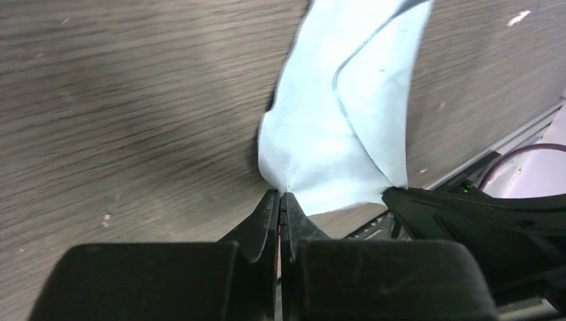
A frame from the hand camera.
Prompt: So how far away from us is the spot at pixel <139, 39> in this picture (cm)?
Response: 8.8 cm

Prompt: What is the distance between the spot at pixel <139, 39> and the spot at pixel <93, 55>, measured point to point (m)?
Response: 0.014 m

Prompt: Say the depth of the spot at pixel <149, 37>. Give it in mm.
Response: 89 mm

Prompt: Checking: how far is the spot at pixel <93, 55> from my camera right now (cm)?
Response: 8.3 cm

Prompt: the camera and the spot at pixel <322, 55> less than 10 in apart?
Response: yes

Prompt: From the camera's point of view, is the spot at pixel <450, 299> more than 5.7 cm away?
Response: no

